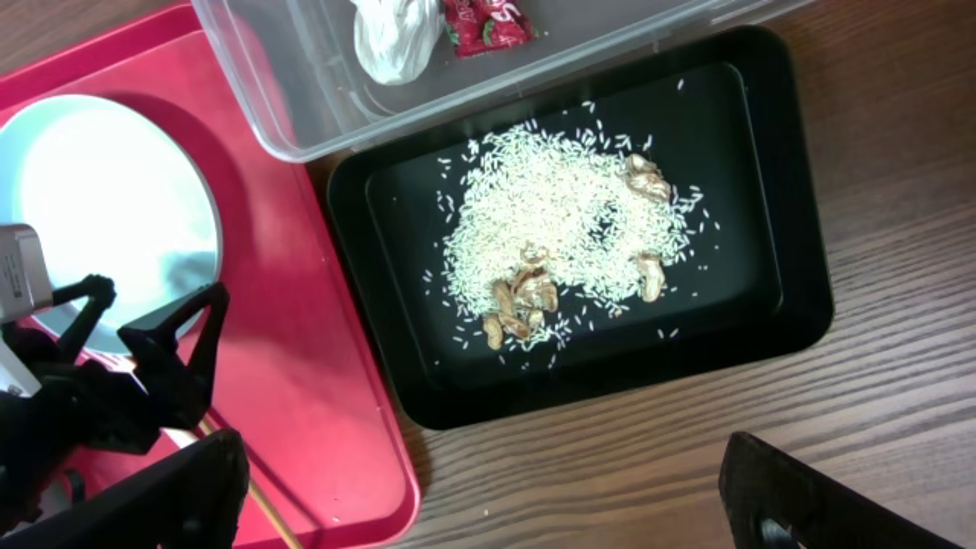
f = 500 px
The estimated width of the black tray is twenty centimetres.
The real-world length of the black tray comes to approximately twenty-eight centimetres.
From the viewpoint of this photo, the black tray is thirty centimetres away.
